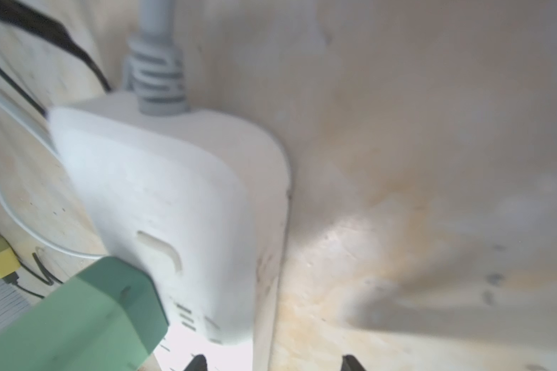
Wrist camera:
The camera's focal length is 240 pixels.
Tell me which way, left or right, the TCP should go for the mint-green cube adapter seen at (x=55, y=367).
Measured against the claw, the mint-green cube adapter seen at (x=55, y=367) lies left.

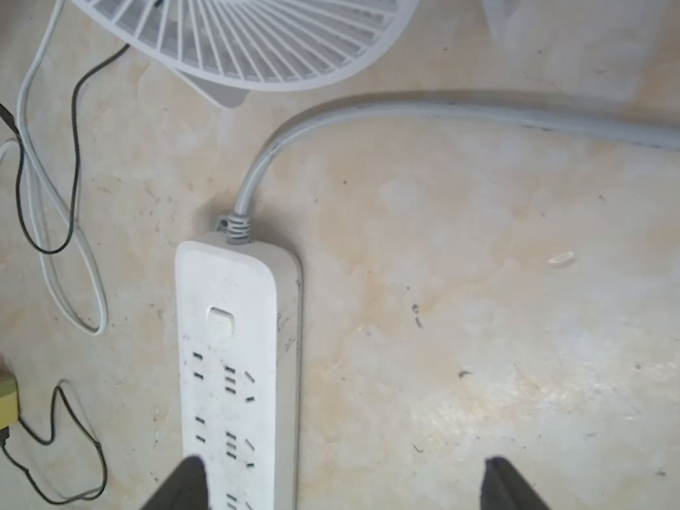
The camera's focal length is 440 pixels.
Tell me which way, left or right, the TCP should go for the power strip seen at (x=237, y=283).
Measured against the claw, the power strip seen at (x=237, y=283) lies left.

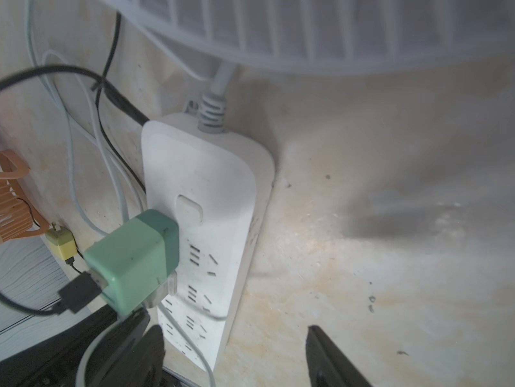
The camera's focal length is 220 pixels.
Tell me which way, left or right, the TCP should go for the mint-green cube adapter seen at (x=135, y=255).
Measured against the claw, the mint-green cube adapter seen at (x=135, y=255) lies left.

